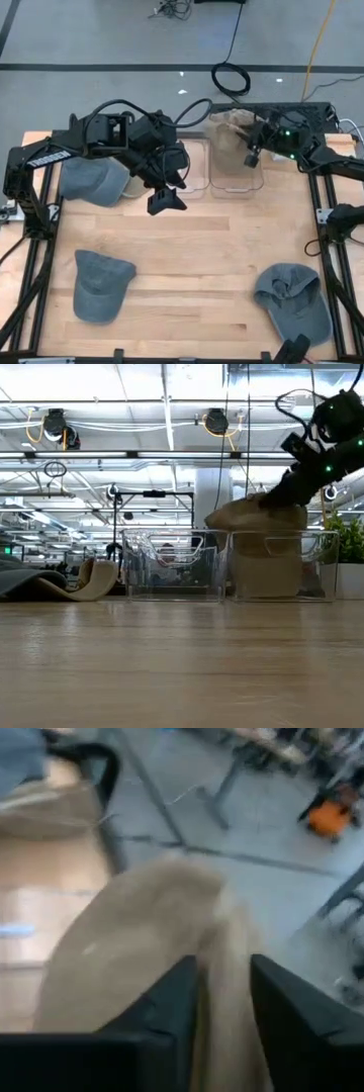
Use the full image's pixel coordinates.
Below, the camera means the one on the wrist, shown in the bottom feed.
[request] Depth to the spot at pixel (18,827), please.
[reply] 14.7 in
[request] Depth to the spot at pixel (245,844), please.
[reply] 114.8 in
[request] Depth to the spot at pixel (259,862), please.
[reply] 110.1 in
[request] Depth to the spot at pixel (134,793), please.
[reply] 105.0 in
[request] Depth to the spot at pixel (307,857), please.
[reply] 133.4 in
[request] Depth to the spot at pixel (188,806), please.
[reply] 116.2 in
